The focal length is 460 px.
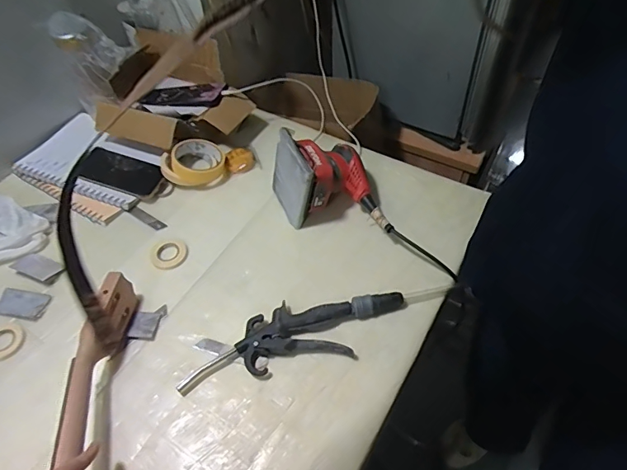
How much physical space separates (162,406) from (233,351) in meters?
0.110

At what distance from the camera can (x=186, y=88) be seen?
2.944ft

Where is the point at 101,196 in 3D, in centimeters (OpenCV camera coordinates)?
(-36.9, -6.7, 81.5)

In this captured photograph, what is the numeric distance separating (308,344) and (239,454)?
15.5 centimetres

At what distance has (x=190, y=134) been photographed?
0.858 metres

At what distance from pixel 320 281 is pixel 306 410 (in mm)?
194

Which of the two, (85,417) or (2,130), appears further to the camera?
(2,130)

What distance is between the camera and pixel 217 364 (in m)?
0.613

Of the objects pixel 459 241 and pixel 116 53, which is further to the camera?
pixel 116 53

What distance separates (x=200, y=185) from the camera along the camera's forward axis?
0.815 meters

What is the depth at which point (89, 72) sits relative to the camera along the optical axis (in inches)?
33.49

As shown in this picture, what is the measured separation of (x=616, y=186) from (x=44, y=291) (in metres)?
0.751

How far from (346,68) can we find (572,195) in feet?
2.406

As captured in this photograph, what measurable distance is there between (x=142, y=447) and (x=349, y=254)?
38.5cm

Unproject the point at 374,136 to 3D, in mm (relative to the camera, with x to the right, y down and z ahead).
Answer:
(142, -226, 1048)

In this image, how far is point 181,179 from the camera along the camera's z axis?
2.703 ft

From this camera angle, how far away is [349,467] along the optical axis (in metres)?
0.533

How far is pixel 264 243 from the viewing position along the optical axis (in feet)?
2.405

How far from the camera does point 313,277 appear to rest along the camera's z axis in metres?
0.698

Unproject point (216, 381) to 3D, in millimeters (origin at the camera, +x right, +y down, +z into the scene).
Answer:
(-126, 191, 604)

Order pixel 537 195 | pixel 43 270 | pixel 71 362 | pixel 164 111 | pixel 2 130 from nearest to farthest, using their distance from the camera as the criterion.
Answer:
1. pixel 537 195
2. pixel 71 362
3. pixel 43 270
4. pixel 164 111
5. pixel 2 130

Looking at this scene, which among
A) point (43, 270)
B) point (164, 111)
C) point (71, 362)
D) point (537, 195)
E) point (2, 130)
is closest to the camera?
point (537, 195)
